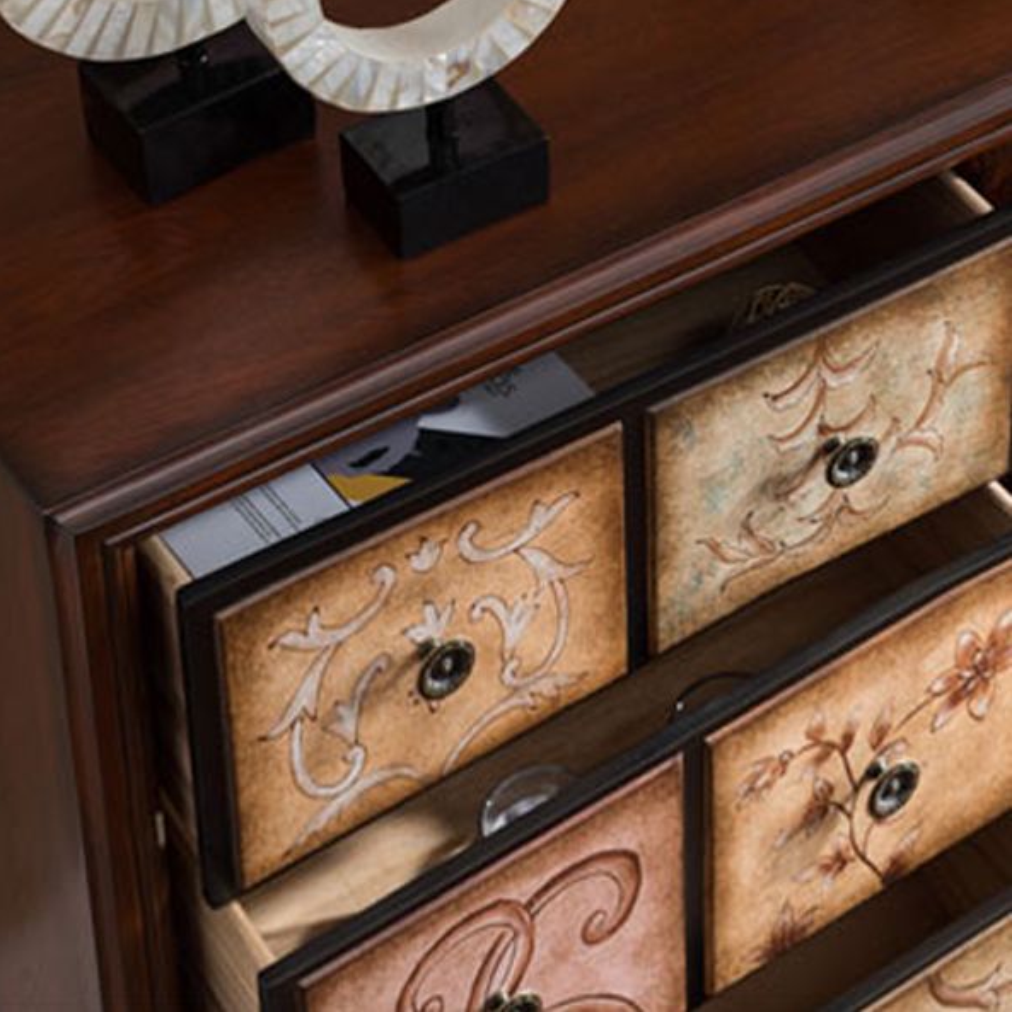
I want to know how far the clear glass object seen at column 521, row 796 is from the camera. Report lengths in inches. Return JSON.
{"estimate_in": 121.0}

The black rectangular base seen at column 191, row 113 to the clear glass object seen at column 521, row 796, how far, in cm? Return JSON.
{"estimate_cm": 58.0}

